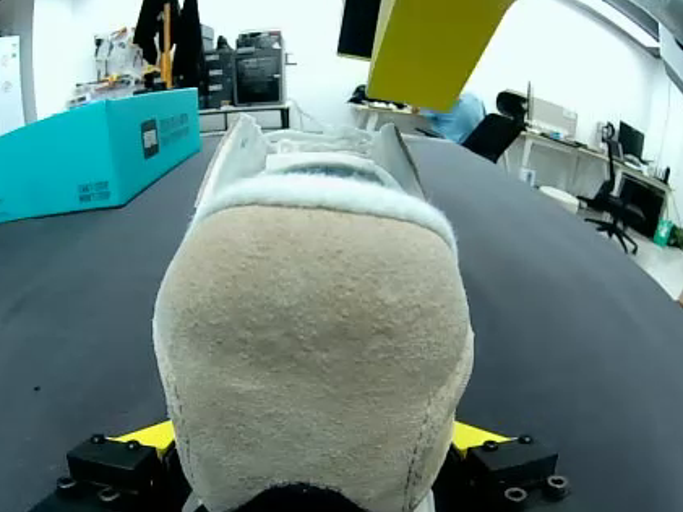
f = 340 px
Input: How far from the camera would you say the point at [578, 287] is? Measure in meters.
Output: 0.26 m.
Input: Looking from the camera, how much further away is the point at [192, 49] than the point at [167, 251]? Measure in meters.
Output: 1.61 m.
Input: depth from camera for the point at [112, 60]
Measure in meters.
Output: 2.38 m.
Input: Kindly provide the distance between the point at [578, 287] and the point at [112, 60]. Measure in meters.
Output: 3.75 m.
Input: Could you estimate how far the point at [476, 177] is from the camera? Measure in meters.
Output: 0.56 m.
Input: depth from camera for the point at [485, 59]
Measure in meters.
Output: 2.72 m.
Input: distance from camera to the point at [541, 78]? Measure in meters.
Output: 2.81 m.
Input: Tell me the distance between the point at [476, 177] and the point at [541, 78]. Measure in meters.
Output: 3.42 m.
